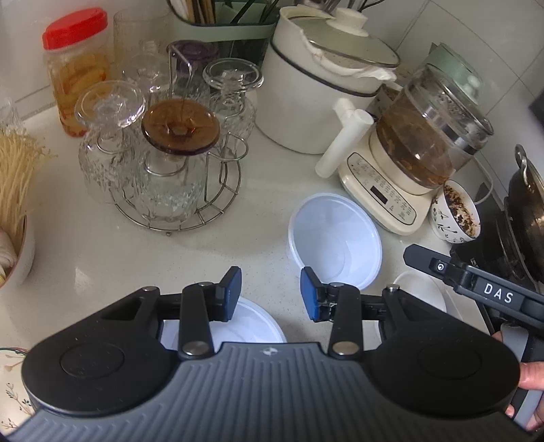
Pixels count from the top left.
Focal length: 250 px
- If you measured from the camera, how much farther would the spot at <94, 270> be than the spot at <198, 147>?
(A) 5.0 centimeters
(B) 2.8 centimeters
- (A) 5.0 centimeters
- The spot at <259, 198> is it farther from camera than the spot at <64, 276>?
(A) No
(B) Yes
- (B) Yes
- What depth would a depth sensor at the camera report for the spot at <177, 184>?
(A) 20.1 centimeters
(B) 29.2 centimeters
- (A) 20.1 centimeters
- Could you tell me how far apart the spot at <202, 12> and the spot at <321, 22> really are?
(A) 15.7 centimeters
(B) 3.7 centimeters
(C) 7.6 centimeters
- (A) 15.7 centimeters
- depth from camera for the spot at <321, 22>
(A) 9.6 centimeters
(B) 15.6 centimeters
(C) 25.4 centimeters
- (C) 25.4 centimeters
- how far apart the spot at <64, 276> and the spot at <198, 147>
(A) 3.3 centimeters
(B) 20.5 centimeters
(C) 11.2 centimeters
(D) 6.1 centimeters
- (B) 20.5 centimeters
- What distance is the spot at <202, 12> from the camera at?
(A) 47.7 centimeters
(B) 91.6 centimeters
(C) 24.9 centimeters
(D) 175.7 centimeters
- (C) 24.9 centimeters
